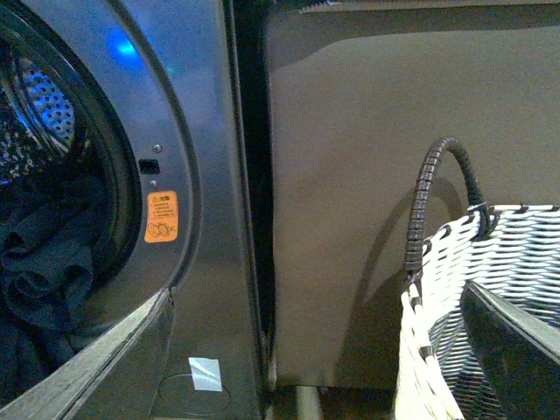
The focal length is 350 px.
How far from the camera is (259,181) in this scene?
1.232ft

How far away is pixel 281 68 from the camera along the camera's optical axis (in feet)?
1.01

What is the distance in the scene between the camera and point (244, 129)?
0.33m

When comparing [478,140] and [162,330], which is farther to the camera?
[478,140]

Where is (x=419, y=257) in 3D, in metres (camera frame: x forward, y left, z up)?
(0.237, -0.095, -0.030)

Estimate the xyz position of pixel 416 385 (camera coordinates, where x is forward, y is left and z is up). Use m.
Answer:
(0.194, -0.077, -0.096)

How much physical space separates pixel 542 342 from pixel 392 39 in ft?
0.91

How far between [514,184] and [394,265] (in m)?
0.15

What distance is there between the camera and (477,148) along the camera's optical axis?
326 mm

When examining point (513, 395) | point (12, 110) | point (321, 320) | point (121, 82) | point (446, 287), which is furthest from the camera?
point (12, 110)

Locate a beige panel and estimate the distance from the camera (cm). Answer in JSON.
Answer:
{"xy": [367, 175], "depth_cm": 34.8}

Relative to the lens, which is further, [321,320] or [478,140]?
[321,320]

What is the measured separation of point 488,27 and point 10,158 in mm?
878

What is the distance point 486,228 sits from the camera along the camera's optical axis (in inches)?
12.96

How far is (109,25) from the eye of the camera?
0.897 ft

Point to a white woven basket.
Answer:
(444, 330)

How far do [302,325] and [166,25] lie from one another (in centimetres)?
37.5

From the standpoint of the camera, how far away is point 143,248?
39.1 centimetres

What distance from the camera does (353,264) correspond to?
0.41m
